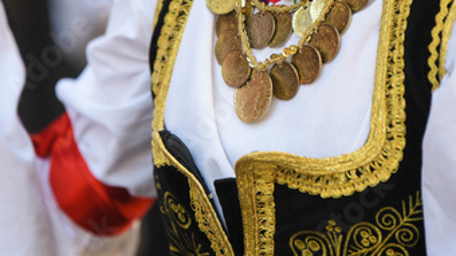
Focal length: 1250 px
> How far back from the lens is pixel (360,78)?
about 994 millimeters
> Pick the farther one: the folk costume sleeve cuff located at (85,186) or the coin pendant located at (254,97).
the folk costume sleeve cuff
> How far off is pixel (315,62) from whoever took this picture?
about 1011 millimeters
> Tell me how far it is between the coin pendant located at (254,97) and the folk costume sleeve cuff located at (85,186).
about 262 millimeters
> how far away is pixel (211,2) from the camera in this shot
about 1084 millimeters
